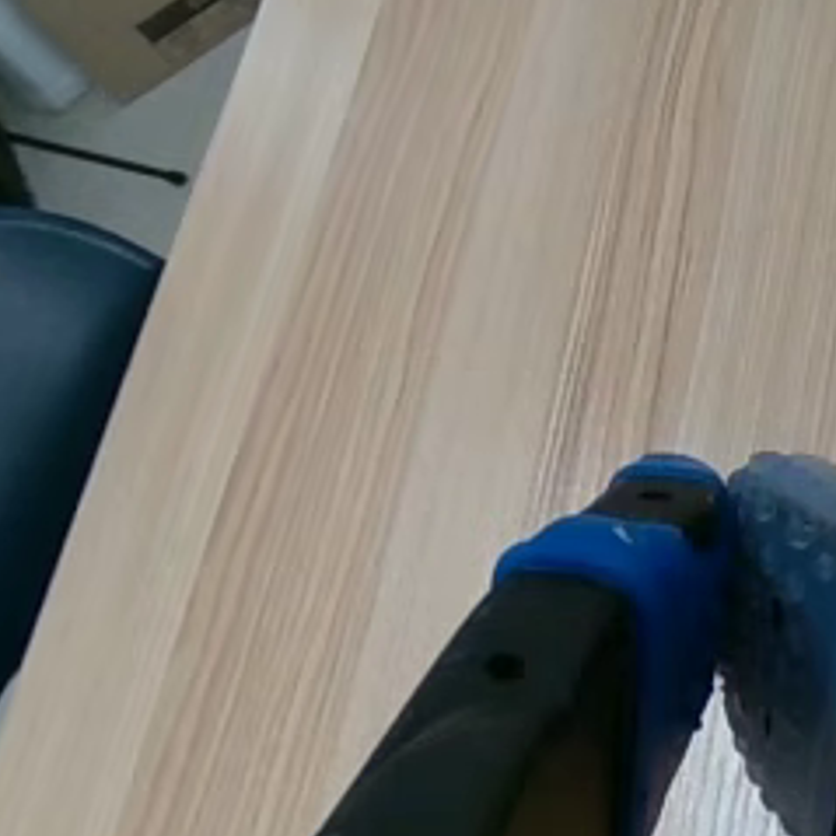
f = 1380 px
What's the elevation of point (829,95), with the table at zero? 0.0 cm
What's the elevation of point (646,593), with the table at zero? 21.6 cm
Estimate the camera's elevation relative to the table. 30.1 cm
